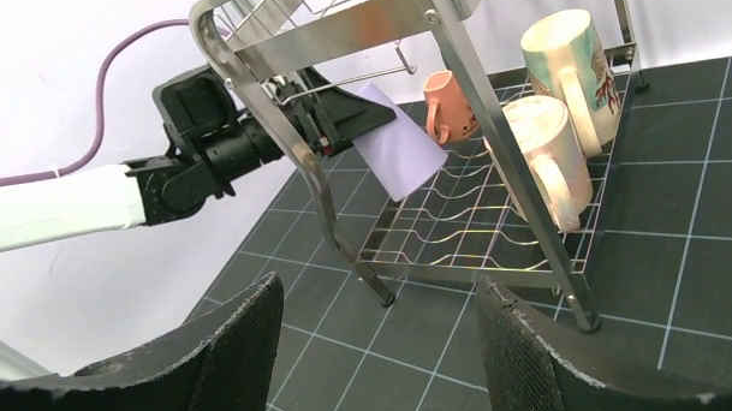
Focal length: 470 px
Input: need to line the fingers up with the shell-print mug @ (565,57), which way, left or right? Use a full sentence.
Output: Relative to the gripper, the shell-print mug @ (565,57) is on the right.
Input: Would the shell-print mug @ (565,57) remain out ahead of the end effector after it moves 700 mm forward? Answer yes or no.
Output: No.
